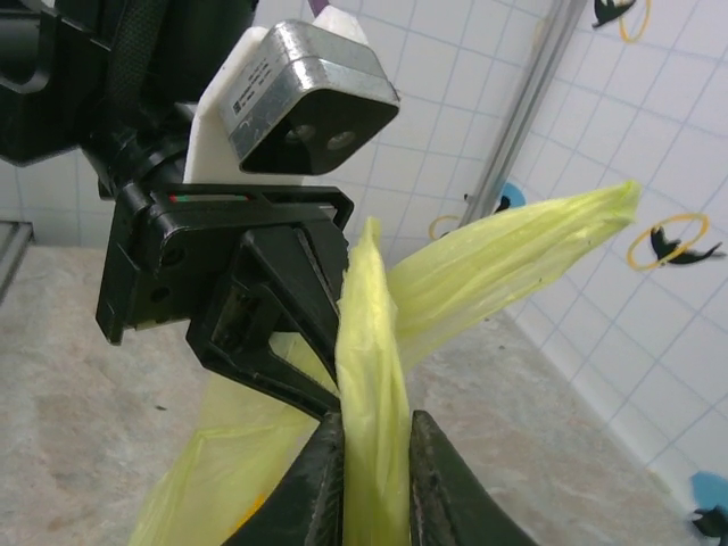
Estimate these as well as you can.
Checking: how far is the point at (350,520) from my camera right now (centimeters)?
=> Roughly 8.4cm.
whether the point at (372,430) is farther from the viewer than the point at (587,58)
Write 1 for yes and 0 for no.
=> 0
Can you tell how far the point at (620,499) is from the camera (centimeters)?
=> Roughly 49.9cm.
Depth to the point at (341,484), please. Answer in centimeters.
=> Roughly 8.2cm.
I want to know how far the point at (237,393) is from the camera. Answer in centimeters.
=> Roughly 20.0cm.
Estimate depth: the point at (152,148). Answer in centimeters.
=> Roughly 18.5cm.
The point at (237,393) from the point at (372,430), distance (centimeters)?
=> Roughly 12.8cm.
